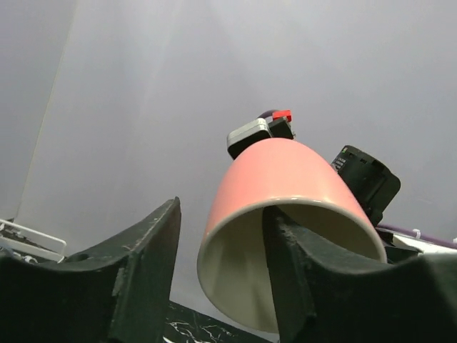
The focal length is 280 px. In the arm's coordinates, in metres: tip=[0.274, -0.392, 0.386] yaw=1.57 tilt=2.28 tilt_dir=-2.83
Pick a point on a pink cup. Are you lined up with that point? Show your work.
Pink cup: pixel (278, 171)
Going straight down, the gripper lands at: (220, 208)
Offset right in the picture ~ 0.017 m
Offset up in the picture ~ -0.023 m (measured in the arm's xy plane; from this camera angle, the point appears above the landing spot)
Picture right, in the arm's axes = (cos(yaw), sin(yaw)) = (cos(1.57), sin(1.57)) = (0.001, 1.000)
Picture up, in the arm's axes = (-sin(yaw), cos(yaw)) = (-1.000, 0.001)
Move = offset right * picture right + offset up * picture up = 0.017 * (0.001, 1.000) + (-0.023) * (-1.000, 0.001) = (0.023, 0.017) m
Goal = tip + move = (0.274, -0.392) + (0.023, 0.017) = (0.297, -0.375) m
Length of the move = sqrt(0.023**2 + 0.017**2) = 0.029 m
Lined up (within 0.02 m)? 0.029 >= 0.02, so no
